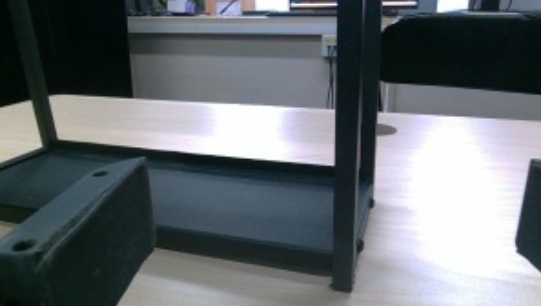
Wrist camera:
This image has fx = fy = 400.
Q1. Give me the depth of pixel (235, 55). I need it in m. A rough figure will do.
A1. Somewhere near 1.80 m.

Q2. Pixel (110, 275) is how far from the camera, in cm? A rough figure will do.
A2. 8 cm or so.

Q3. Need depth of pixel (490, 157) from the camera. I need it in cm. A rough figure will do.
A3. Approximately 41 cm.

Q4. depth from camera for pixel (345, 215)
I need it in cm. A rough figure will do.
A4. Its depth is about 20 cm.

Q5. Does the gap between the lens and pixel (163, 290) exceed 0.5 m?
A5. no

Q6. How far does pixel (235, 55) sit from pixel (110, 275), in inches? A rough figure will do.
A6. Best guess: 70 in.

